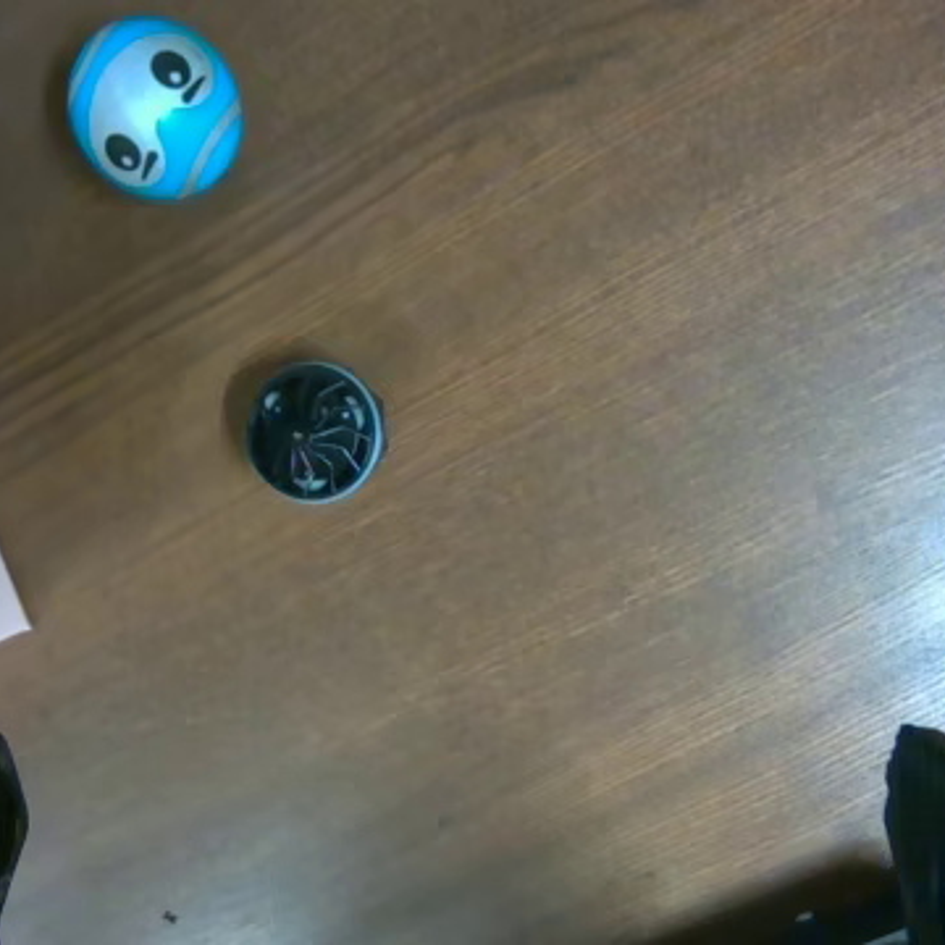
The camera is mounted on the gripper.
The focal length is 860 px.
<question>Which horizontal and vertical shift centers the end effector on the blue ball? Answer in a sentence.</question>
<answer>To center the blue ball on the tool axis, the gripper moves 92 mm to the left and 67 mm up.</answer>
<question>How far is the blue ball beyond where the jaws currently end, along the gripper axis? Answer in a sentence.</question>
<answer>Depth-wise, along the approach, the blue ball lies in front of the fingers by 232 mm.</answer>
